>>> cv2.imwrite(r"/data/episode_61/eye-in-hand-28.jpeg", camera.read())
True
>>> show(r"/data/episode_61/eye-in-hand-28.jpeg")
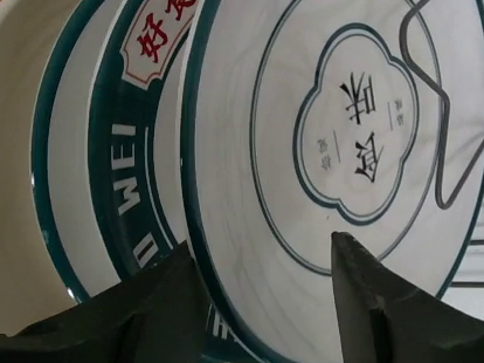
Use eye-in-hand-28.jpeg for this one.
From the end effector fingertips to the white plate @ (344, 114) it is 5.5 cm.
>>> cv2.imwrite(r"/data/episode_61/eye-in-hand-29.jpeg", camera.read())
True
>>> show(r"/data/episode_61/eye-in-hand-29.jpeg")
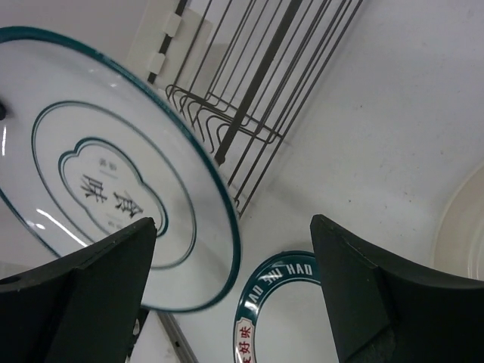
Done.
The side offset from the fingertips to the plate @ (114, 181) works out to 6.9 cm to the left.
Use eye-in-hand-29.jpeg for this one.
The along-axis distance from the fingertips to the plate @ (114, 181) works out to 3.1 cm.
